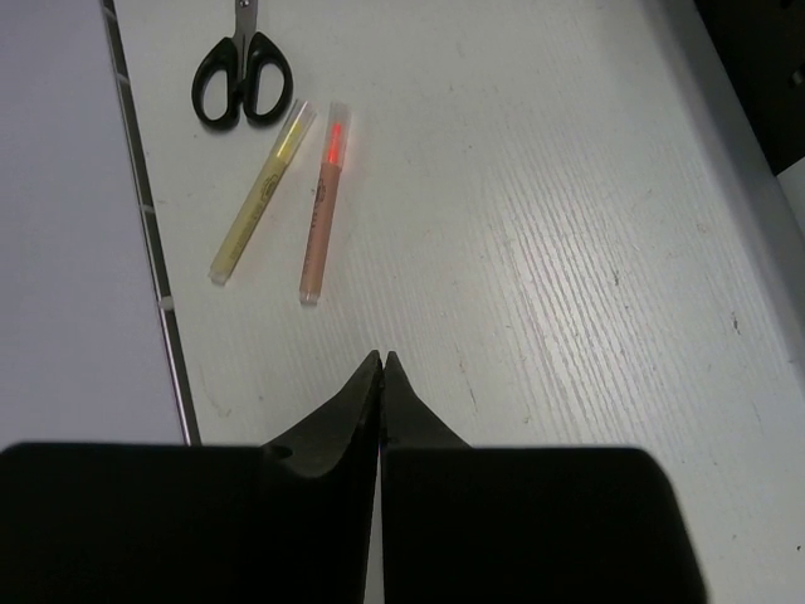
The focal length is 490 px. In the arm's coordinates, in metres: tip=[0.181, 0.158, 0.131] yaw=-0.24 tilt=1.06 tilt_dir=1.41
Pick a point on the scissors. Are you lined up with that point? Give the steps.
Scissors: pixel (228, 57)
Where the gripper would land if lowered straight down: (421, 377)
Gap right in the picture: about -0.121 m
Gap up in the picture: about 0.198 m
Picture right, in the arm's axes = (cos(yaw), sin(yaw)) = (cos(-0.24), sin(-0.24)) = (0.971, -0.238)
Picture up, in the arm's axes = (-sin(yaw), cos(yaw)) = (0.238, 0.971)
Move = gap right * picture right + gap up * picture up = -0.121 * (0.971, -0.238) + 0.198 * (0.238, 0.971) = (-0.070, 0.221) m
New position = tip + move = (0.181, 0.158) + (-0.070, 0.221) = (0.111, 0.379) m
Length of the move = sqrt((-0.070)^2 + 0.221^2) = 0.232 m
Lined up (within 0.02 m)? 0.232 >= 0.02, so no
